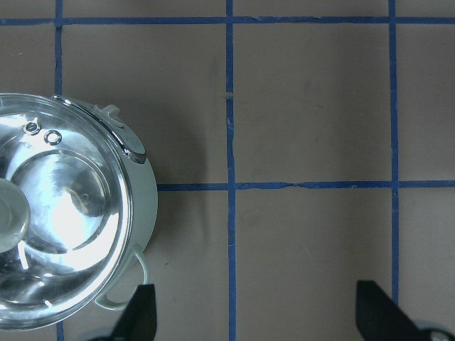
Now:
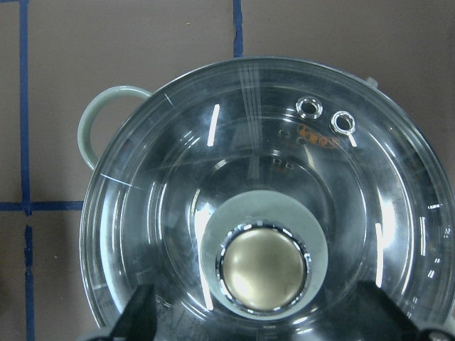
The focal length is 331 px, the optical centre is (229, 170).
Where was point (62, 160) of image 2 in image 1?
out of view
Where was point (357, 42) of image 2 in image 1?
[145, 73]
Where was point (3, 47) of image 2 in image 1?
out of view
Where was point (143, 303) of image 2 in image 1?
on the gripper
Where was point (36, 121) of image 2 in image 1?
out of view
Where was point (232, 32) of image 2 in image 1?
[54, 61]
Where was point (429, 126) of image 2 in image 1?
[193, 136]
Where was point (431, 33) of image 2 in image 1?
[197, 70]
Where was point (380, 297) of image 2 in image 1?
on the gripper
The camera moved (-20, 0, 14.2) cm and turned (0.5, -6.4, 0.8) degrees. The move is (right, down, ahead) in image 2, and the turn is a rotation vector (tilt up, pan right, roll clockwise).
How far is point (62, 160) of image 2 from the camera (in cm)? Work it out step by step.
In image 1: out of view, so can't triangulate
Depth ≈ 36.9 cm
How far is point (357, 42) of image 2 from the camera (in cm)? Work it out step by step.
In image 1: (145, 73)
Lens distortion: small
With the camera's turn undone = (145, 73) rotated by (-0.5, 6.4, -0.8) degrees = (182, 79)
Disparity in x = 182 − 357 = -175 px
Pixels from centre = 182 − 229 = -47 px
Depth = (focal length × move right − pixels from centre × move ahead) ÷ disparity = (331 × (-20) − (-47) × 14.2) ÷ (-175) = (-6620 − (-667.4)) ÷ (-175) = -5952.6 ÷ (-175) = 34.0 cm
